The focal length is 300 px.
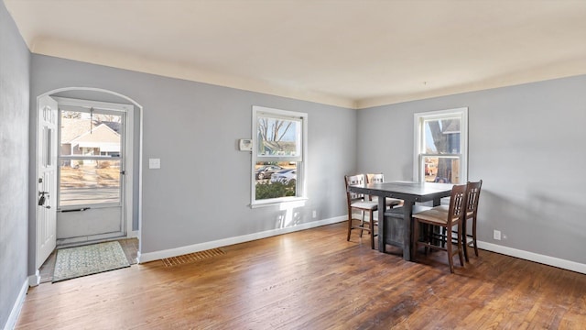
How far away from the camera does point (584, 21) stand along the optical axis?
7.71 feet

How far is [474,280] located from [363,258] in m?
1.20

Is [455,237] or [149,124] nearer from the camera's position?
[149,124]

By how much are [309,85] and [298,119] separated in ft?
2.20

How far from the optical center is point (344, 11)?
225 cm

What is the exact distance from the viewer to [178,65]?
3654 millimetres

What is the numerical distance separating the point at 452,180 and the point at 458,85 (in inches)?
56.0

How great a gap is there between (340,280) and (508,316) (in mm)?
1418

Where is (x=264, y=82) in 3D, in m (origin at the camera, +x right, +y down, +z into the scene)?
(-0.43, -1.24, 4.43)

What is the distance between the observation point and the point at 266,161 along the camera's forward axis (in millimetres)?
4730

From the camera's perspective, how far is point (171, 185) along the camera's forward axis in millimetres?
3709

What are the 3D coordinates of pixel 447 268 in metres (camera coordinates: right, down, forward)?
(1.79, 1.19, 3.43)

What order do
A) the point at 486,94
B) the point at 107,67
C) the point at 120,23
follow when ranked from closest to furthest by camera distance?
the point at 120,23 < the point at 107,67 < the point at 486,94

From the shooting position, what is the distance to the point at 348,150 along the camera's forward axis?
5.81m

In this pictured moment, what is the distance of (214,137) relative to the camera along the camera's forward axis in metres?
4.04

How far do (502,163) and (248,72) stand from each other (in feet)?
11.8

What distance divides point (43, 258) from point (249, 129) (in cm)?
291

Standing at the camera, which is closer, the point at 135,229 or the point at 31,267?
the point at 31,267

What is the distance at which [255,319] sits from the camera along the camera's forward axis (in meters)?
2.33

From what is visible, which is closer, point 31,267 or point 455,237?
point 31,267

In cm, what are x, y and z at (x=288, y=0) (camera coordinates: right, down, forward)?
(-3, -116, 210)

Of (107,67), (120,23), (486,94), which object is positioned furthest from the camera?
(486,94)

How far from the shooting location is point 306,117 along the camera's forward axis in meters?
5.11
